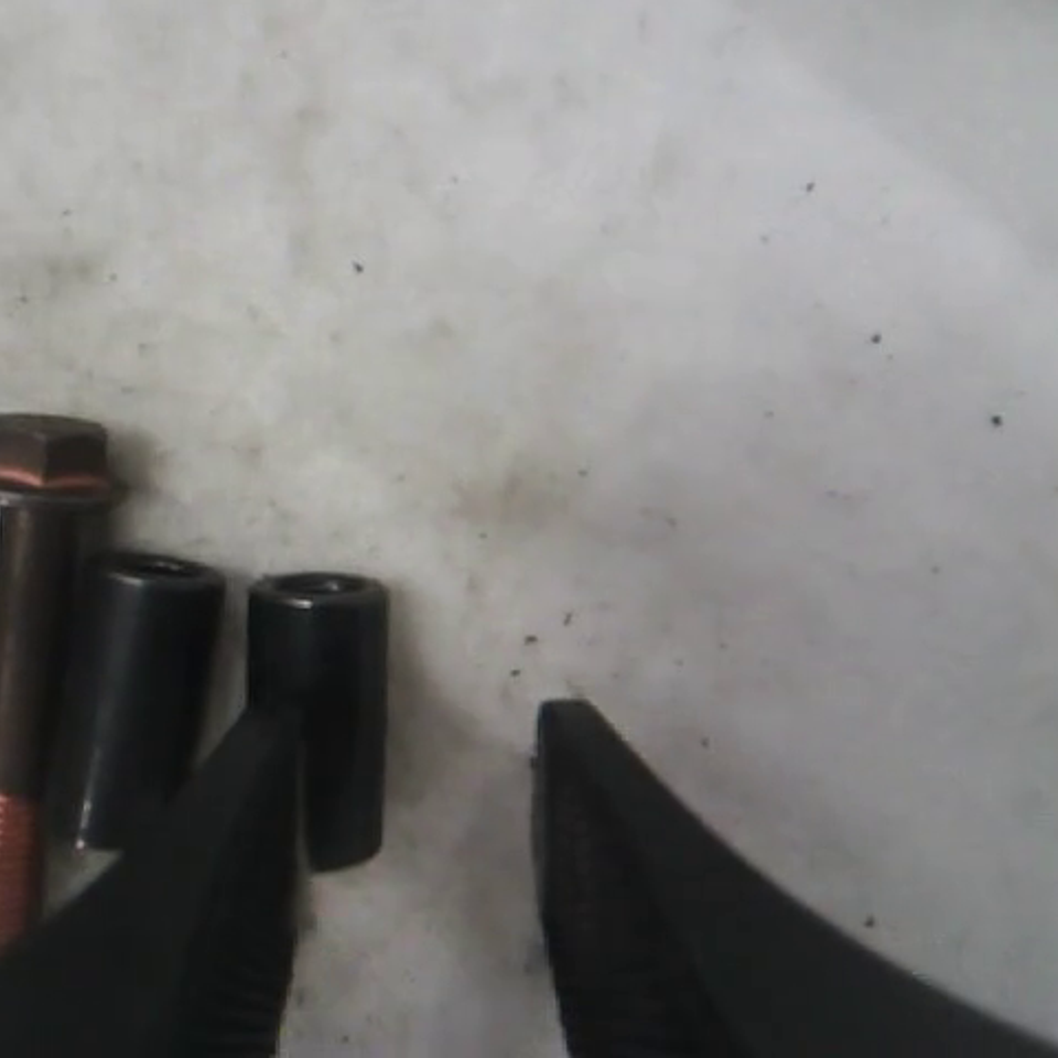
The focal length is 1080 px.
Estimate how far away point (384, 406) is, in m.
0.141
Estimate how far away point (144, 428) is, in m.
0.142
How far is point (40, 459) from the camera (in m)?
0.128
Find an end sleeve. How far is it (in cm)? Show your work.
Location: (320, 715)
Edge pixels: (318, 571), (318, 871)
Size in the image = 871 − 571 = 300 px
Physical size ≈ 3.6 cm
Depth = focal length × physical size ÷ size in the image = 1080 × 3.6 ÷ 300 = 13.0 cm
